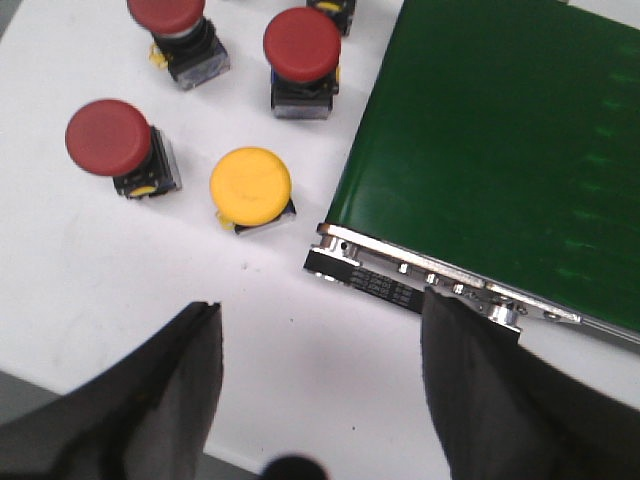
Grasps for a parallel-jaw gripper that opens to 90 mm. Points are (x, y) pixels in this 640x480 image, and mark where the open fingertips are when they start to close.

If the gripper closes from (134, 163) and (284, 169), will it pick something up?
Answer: No

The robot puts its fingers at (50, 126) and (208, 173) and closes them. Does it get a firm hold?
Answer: Yes

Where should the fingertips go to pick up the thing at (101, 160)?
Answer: [[89, 197], [165, 108]]

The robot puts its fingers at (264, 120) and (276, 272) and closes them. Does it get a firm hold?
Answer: Yes

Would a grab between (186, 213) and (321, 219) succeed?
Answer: Yes

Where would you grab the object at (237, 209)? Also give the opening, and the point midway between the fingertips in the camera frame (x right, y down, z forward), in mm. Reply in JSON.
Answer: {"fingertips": [[203, 221], [306, 170]], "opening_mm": 61, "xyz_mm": [-34, -12, 260]}

